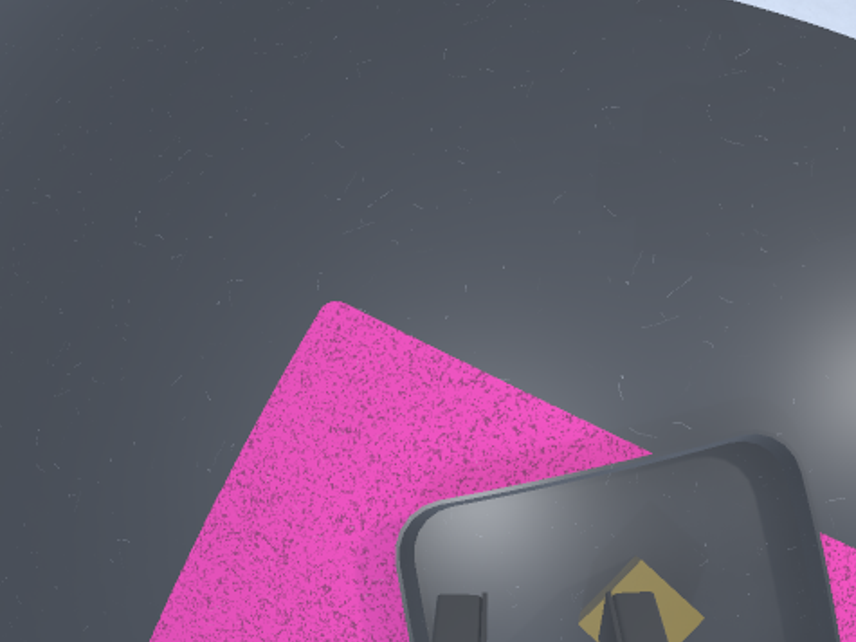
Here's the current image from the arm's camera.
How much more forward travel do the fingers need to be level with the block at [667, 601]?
Approximately 13.1 centimeters.

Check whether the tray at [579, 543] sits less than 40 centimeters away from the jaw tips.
Yes.

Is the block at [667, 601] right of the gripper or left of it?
Right.

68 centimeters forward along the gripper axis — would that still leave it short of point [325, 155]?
No.

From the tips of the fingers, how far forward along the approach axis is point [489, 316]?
Approximately 28.6 centimeters.

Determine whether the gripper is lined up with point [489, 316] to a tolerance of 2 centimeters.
No.

